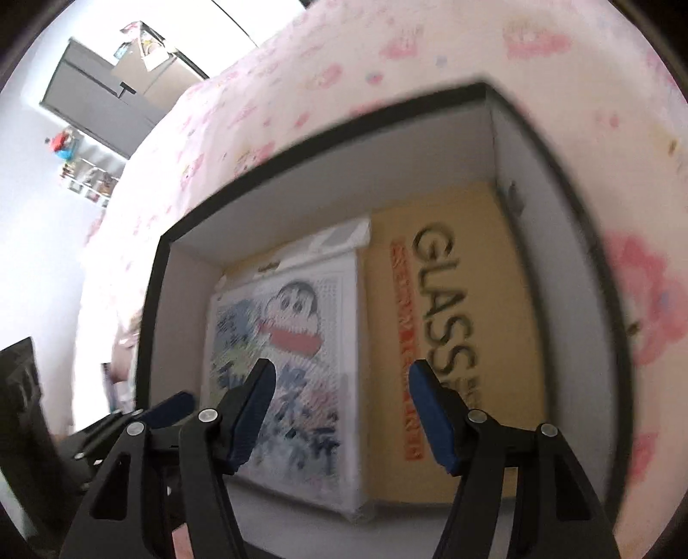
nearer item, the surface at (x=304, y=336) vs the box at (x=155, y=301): The surface at (x=304, y=336).
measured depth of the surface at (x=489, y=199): 13.8 centimeters.
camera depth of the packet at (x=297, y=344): 16.4 centimeters.
